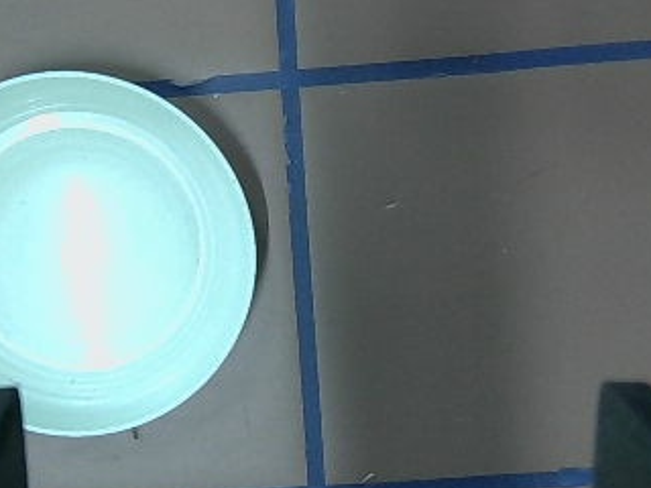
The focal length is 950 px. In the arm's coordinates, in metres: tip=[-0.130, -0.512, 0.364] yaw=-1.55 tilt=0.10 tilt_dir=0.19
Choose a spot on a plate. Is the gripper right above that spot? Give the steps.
Plate: at (72, 236)
Spot straight below the gripper: (288, 174)
Gap right in the image ≈ -0.119 m
Gap up in the image ≈ -0.033 m
Image right, in the arm's axes = (cos(yaw), sin(yaw)) = (cos(-1.55), sin(-1.55)) = (0.021, -1.000)
Image up, in the arm's axes = (-sin(yaw), cos(yaw)) = (1.000, 0.021)
Move = gap right × image right + gap up × image up = -0.119 × (0.021, -1.000) + (-0.033) × (1.000, 0.021) = (-0.035, 0.118) m
New position = tip + move = (-0.130, -0.512) + (-0.035, 0.118) = (-0.165, -0.394) m
Distance to move = √((-0.035)² + 0.118²) = 0.123 m
Lined up (within 0.02 m)? 0.123 ≥ 0.02, so no
